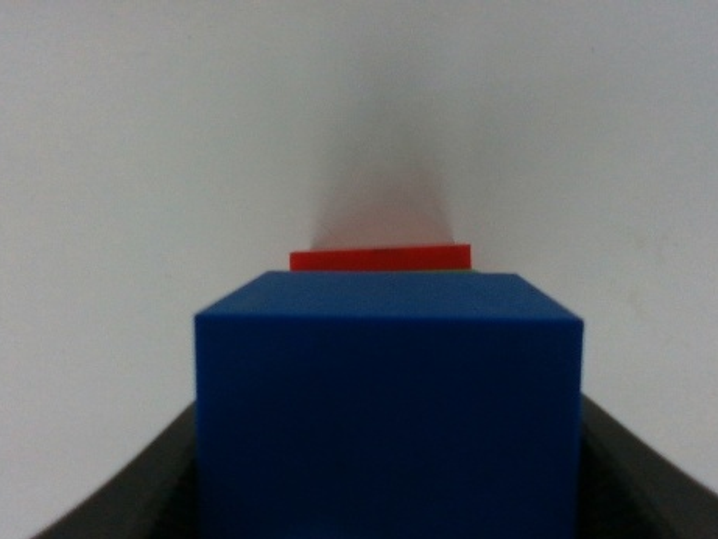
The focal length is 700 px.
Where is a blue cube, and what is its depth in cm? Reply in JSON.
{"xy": [388, 380], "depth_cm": 9.9}
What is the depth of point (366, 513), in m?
0.100
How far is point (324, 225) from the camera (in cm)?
23.0
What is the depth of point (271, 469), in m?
0.100
